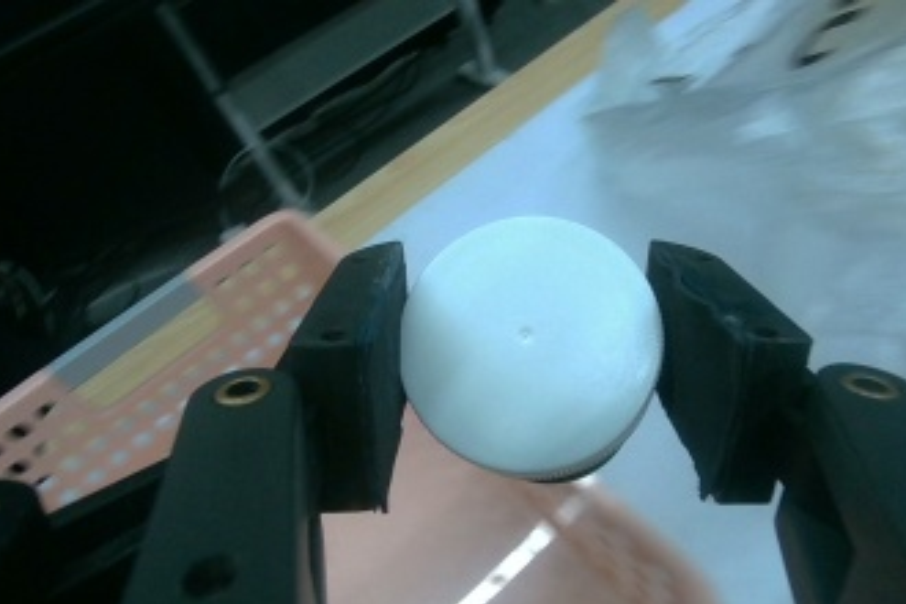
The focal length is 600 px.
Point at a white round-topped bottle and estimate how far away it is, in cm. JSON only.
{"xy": [533, 344], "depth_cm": 9.7}
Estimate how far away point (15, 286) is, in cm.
147.4
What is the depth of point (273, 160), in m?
1.58
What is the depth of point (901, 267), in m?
0.29
